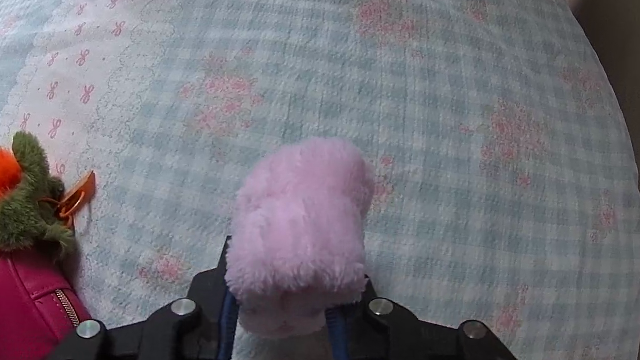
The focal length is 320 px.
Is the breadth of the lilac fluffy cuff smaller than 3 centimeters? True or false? False.
